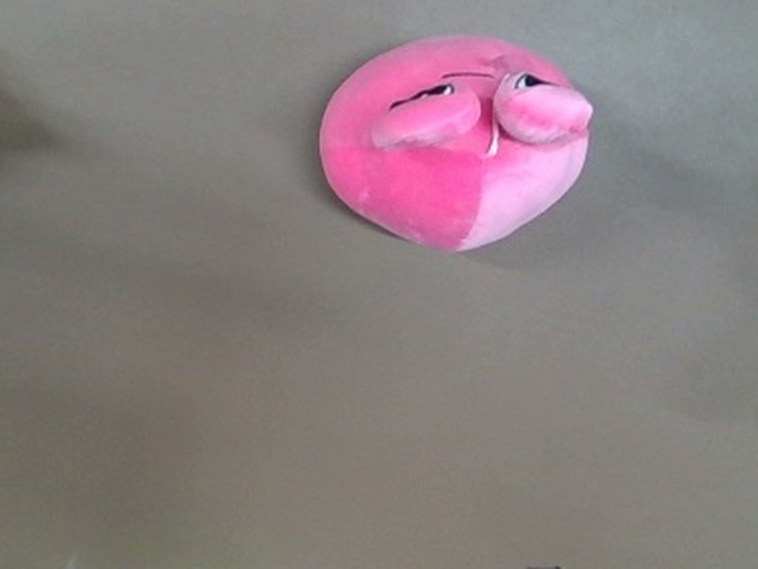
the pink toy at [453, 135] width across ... 7 inches
